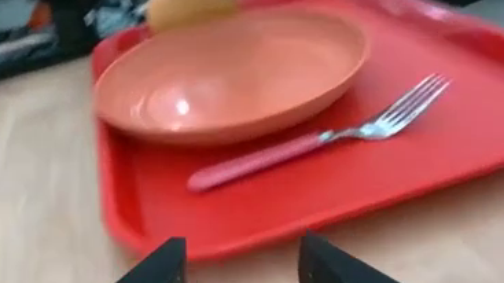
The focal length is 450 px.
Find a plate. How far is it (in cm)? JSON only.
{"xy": [228, 78], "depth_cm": 44.2}
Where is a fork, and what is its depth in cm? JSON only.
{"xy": [393, 120], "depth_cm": 32.3}
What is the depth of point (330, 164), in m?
0.305
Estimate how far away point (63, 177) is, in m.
0.364
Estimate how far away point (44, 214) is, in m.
0.329
